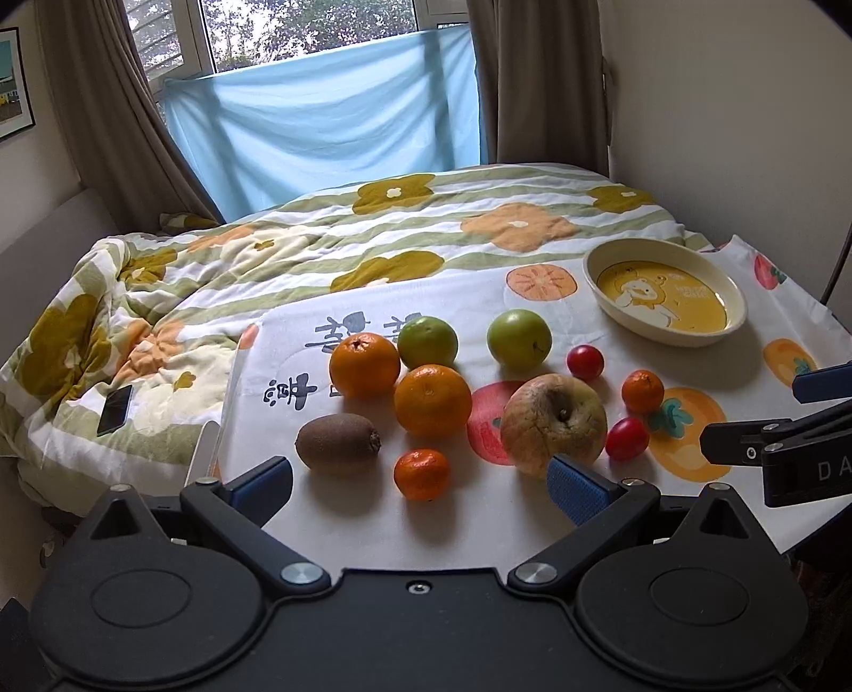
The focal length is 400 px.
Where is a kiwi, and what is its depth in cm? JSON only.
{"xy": [338, 443], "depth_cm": 27.0}
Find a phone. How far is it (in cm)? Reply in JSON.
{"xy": [113, 414], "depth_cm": 63.4}
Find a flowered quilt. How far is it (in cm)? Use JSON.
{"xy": [152, 313], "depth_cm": 88.9}
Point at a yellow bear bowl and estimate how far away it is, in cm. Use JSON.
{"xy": [661, 289], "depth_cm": 39.1}
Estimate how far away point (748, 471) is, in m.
0.224
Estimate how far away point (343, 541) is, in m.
0.248
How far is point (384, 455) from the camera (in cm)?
29.6
